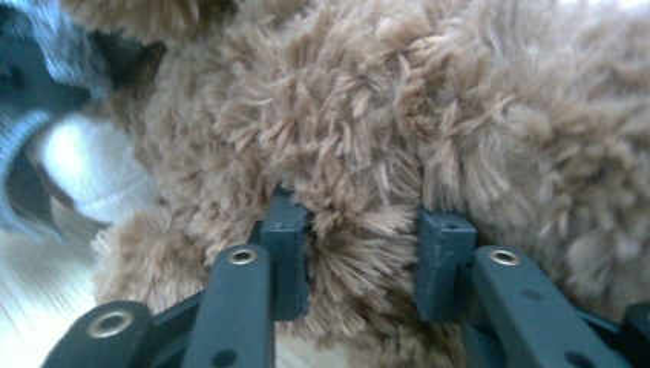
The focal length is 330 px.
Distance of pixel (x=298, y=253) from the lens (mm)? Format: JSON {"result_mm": 74}
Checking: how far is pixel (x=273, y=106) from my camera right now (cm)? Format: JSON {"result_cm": 8.7}
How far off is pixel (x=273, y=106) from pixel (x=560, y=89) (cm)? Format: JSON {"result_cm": 6.4}
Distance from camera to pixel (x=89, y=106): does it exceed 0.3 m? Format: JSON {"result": false}
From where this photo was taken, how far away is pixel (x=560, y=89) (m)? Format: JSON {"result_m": 0.065}
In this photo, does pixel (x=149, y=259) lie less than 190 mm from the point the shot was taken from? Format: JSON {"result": true}
